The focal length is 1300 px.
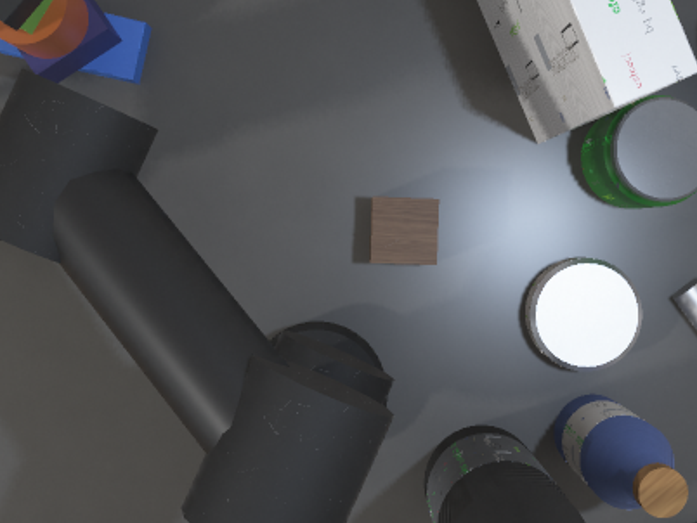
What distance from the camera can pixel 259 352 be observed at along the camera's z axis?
668 millimetres

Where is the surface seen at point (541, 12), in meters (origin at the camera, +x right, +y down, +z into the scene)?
(0.116, -0.150, 0.774)

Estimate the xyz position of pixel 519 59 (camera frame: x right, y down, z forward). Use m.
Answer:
(0.121, -0.143, 0.913)

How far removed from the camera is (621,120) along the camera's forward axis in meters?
0.873

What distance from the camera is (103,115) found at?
0.695 metres

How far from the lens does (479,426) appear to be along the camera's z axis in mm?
984

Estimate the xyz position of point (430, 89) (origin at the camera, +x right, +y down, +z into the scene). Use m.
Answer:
(0.063, -0.131, 0.986)

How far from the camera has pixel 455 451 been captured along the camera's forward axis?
92.4 cm

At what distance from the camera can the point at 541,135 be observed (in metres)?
0.954

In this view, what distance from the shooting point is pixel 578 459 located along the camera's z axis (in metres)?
0.883

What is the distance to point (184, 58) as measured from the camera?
0.987 metres

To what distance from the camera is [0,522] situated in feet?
3.265
